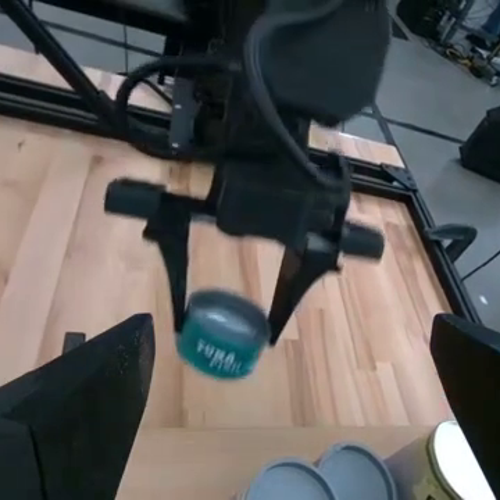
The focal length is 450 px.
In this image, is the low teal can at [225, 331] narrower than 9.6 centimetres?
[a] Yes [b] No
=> [a] Yes
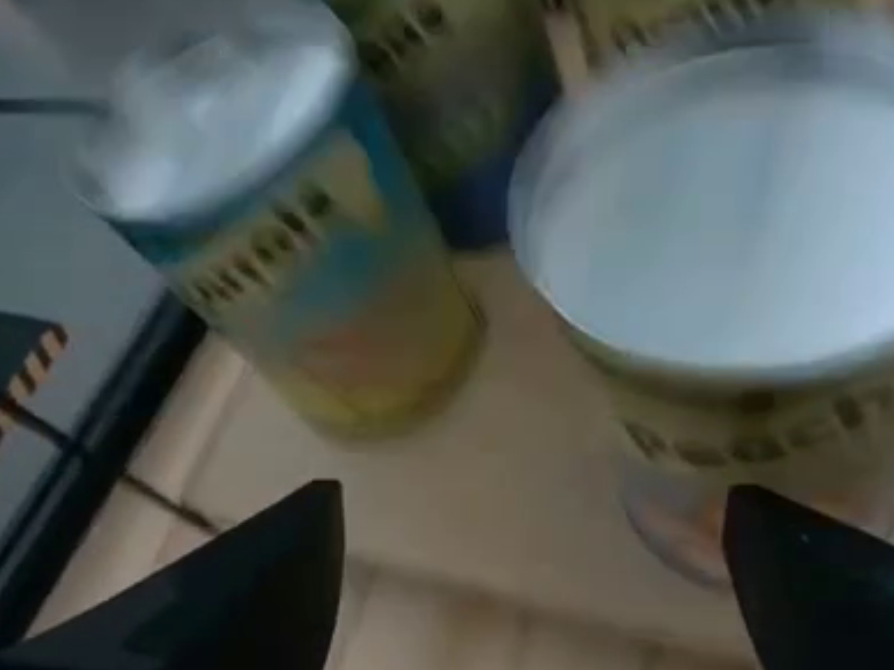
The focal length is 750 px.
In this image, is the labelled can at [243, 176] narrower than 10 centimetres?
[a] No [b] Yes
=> [b] Yes
